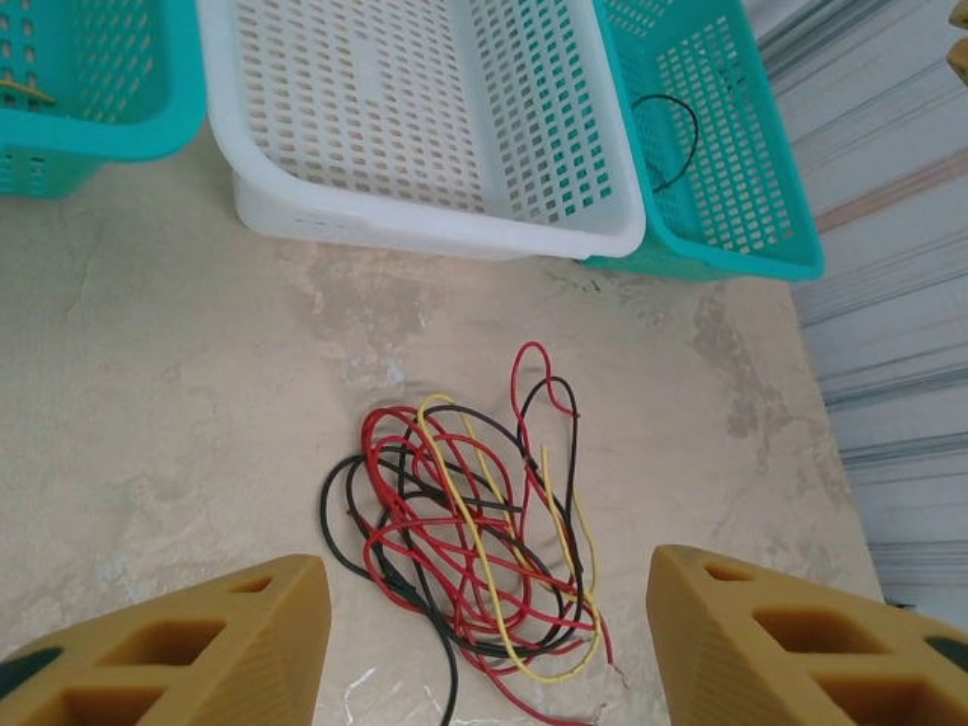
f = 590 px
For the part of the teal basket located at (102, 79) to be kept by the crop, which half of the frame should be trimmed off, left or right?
right
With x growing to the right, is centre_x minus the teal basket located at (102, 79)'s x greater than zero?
yes
